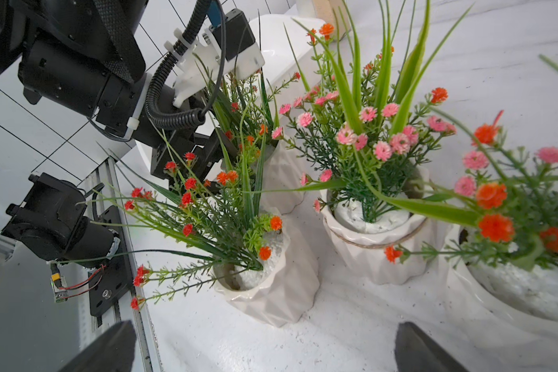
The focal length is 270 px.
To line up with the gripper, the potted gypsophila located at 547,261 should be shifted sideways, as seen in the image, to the left.
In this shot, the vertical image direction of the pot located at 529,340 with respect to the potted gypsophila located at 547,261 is down.
